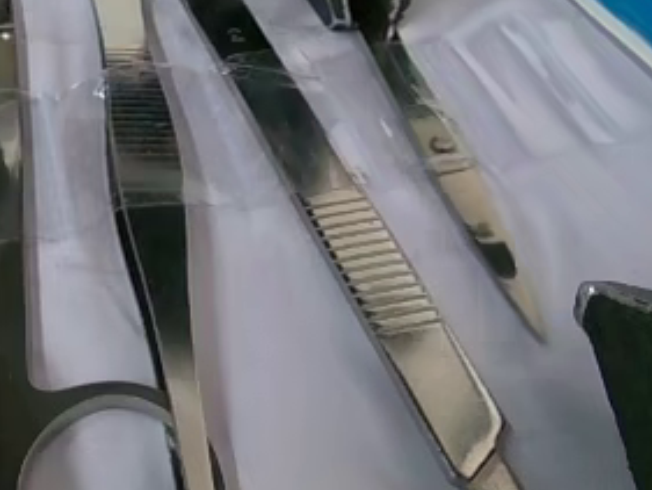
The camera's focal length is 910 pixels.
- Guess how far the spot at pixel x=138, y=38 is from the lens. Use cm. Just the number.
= 14.6
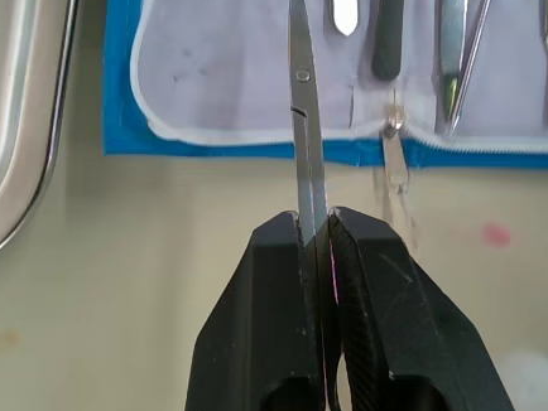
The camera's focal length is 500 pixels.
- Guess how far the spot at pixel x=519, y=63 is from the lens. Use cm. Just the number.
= 16.6
